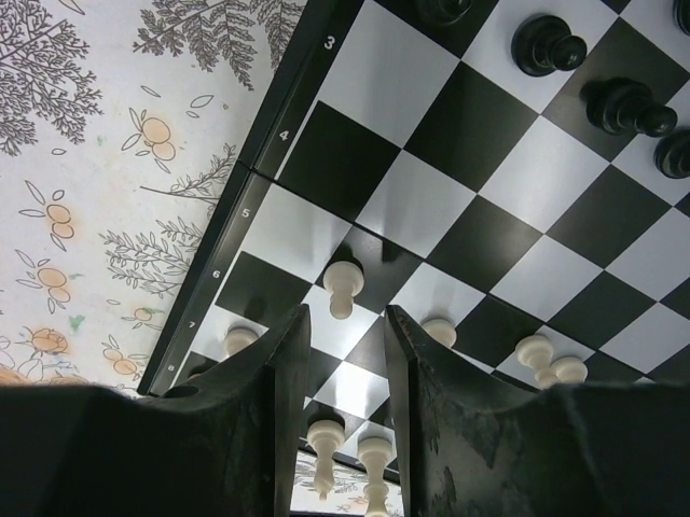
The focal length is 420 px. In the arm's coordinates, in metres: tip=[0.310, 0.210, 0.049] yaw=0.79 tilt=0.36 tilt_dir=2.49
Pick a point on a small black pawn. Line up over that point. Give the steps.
Small black pawn: at (544, 43)
Going straight down, the gripper lands at: (344, 312)
Gap right in the image ≈ 0.056 m
Gap up in the image ≈ 0.086 m
Image right, in the arm's axes = (cos(yaw), sin(yaw)) = (cos(0.79), sin(0.79)) = (0.704, 0.710)
Image up, in the arm's axes = (-sin(yaw), cos(yaw)) = (-0.710, 0.704)
Move = gap right × image right + gap up × image up = 0.056 × (0.704, 0.710) + 0.086 × (-0.710, 0.704) = (-0.022, 0.100) m
Goal = tip + move = (0.310, 0.210) + (-0.022, 0.100) = (0.288, 0.310) m
Distance to move = √((-0.022)² + 0.100²) = 0.102 m
Lined up before the move (within 0.02 m)? 0.102 ≥ 0.02, so no
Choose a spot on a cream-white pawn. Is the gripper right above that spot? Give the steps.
Cream-white pawn: at (343, 279)
Going straight down, the gripper lands at: (344, 312)
Gap right in the image ≈ -0.002 m
Gap up in the image ≈ 0.005 m
Image right, in the arm's axes = (cos(yaw), sin(yaw)) = (cos(0.79), sin(0.79)) = (0.704, 0.710)
Image up, in the arm's axes = (-sin(yaw), cos(yaw)) = (-0.710, 0.704)
Move = gap right × image right + gap up × image up = -0.002 × (0.704, 0.710) + 0.005 × (-0.710, 0.704) = (-0.005, 0.002) m
Goal = tip + move = (0.310, 0.210) + (-0.005, 0.002) = (0.305, 0.212) m
Distance to move = √((-0.005)² + 0.002²) = 0.005 m
Lined up (within 0.02 m)? 0.005 < 0.02, so yes
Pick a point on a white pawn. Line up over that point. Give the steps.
White pawn: at (327, 433)
Going straight down, the gripper lands at: (344, 312)
Gap right in the image ≈ -0.012 m
Gap up in the image ≈ -0.090 m
Image right, in the arm's axes = (cos(yaw), sin(yaw)) = (cos(0.79), sin(0.79)) = (0.704, 0.710)
Image up, in the arm's axes = (-sin(yaw), cos(yaw)) = (-0.710, 0.704)
Move = gap right × image right + gap up × image up = -0.012 × (0.704, 0.710) + (-0.090) × (-0.710, 0.704) = (0.055, -0.072) m
Goal = tip + move = (0.310, 0.210) + (0.055, -0.072) = (0.365, 0.138) m
Distance to move = √(0.055² + (-0.072)²) = 0.091 m
Lined up before the move (within 0.02 m)? 0.091 ≥ 0.02, so no
